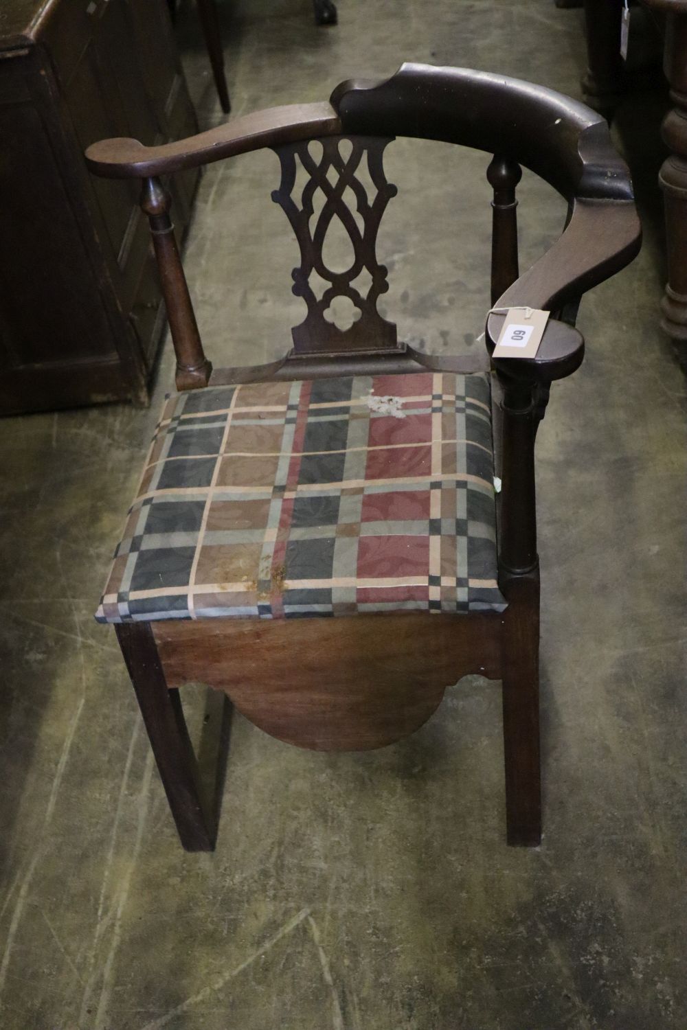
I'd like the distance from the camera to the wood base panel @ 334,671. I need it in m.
Approximately 1.982m.
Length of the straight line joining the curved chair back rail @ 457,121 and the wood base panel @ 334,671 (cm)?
Approximately 69.1cm.
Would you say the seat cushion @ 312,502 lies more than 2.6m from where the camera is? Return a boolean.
false
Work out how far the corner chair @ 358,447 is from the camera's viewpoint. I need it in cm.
It's about 203.8cm away.
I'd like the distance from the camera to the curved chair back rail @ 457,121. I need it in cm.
201.7cm, roughly.
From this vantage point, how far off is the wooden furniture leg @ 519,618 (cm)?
It's 190.5cm away.
